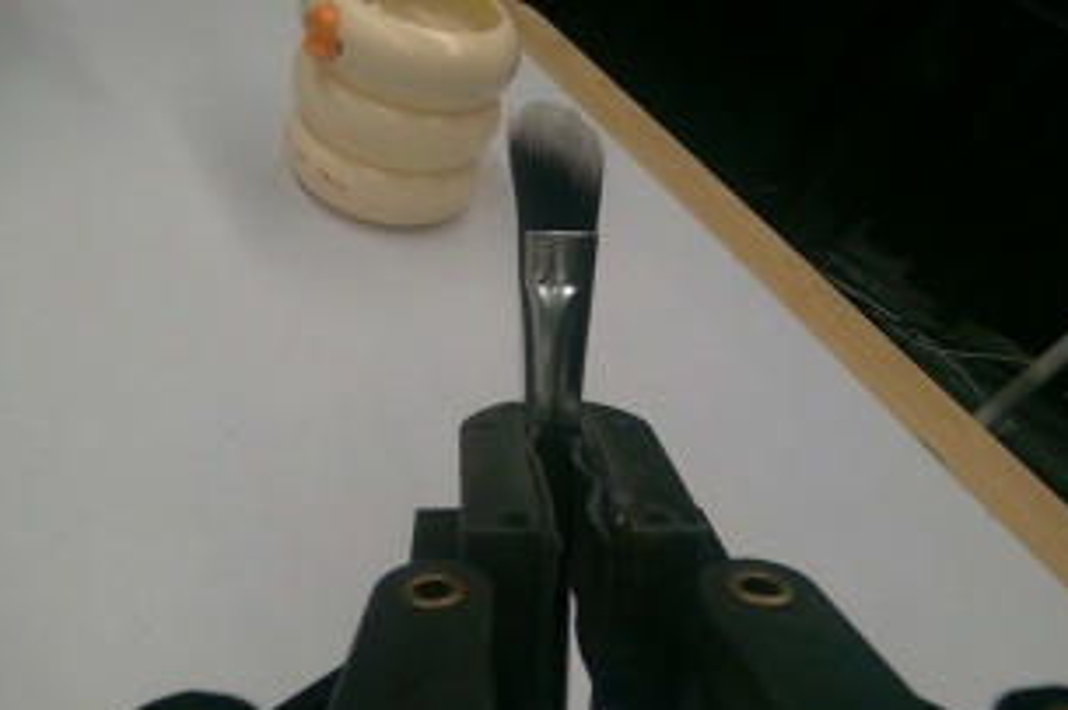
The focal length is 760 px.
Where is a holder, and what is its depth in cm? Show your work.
Position in the image: (400, 110)
Edges: (292, 113), (498, 113)
Span in the image = 498 - 292 = 206 px
Real span ≈ 9.8 cm
Depth = focal length × real span / span in the image = 760 × 9.8 / 206 = 36.2 cm
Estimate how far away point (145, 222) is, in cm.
33.9
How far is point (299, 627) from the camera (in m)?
0.24
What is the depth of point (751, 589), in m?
0.07
